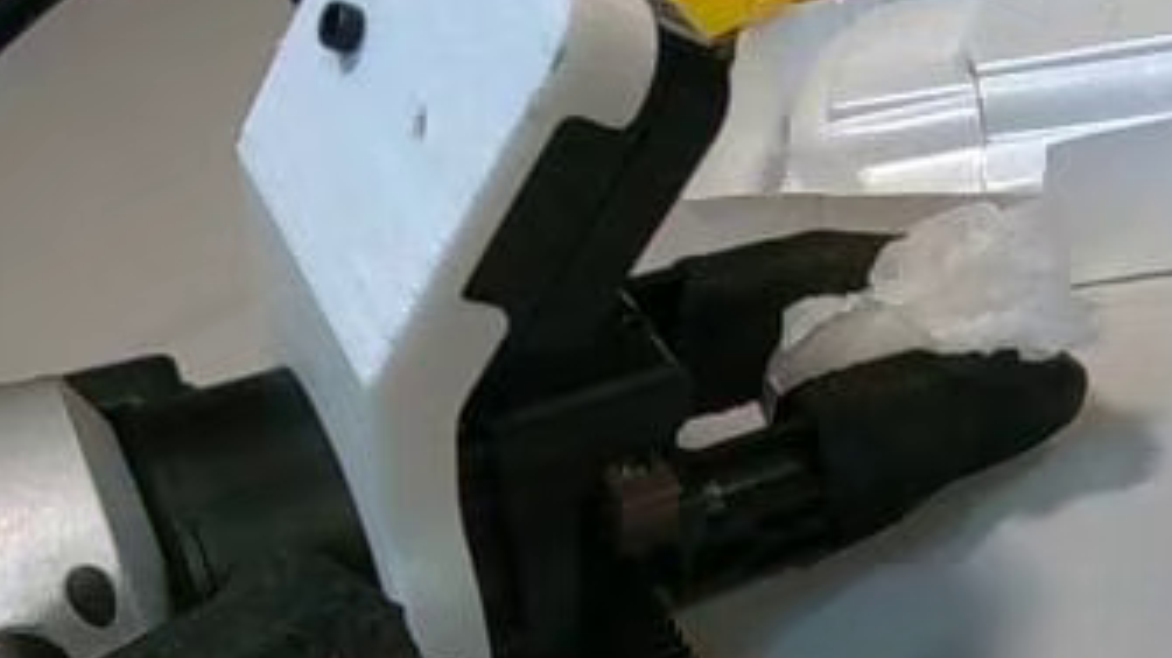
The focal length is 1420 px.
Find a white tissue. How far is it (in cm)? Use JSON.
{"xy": [977, 278], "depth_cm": 20.7}
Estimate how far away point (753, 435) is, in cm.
19.8
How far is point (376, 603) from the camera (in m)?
0.09
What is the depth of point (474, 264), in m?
0.14
